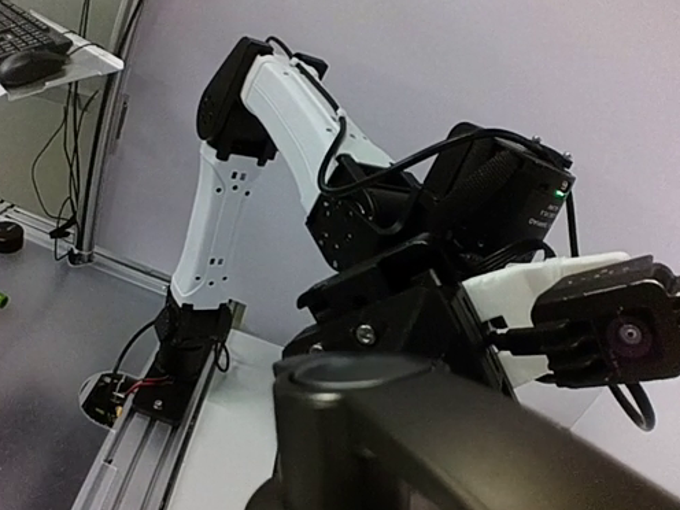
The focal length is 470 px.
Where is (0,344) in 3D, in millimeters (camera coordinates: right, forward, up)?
(-472, 533, -120)

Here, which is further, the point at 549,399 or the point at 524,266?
the point at 549,399

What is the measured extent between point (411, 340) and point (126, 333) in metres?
0.637

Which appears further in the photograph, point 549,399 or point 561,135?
point 549,399

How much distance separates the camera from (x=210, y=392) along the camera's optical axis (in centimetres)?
65.1

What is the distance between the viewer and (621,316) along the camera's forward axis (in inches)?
4.81

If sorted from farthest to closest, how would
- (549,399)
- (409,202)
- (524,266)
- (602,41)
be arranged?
1. (549,399)
2. (602,41)
3. (409,202)
4. (524,266)

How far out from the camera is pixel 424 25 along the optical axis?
1.992 feet

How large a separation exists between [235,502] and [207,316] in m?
0.231

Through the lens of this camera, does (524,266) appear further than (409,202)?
No

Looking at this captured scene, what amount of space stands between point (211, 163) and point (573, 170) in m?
0.551

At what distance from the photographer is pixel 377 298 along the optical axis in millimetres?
185

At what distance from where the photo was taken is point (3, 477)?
0.386 meters

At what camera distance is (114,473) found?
46.0cm

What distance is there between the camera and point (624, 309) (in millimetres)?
121

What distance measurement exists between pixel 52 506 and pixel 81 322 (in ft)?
1.020

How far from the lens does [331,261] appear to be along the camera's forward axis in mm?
294

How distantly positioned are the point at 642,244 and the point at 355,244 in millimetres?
706

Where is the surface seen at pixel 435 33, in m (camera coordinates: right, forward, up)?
(0.132, 0.611, 0.315)

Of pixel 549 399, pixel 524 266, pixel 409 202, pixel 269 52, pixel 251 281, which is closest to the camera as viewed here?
pixel 524 266

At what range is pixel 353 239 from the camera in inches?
10.91

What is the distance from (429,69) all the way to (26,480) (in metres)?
0.734

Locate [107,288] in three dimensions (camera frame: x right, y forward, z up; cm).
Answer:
(-39.3, 73.4, -5.5)
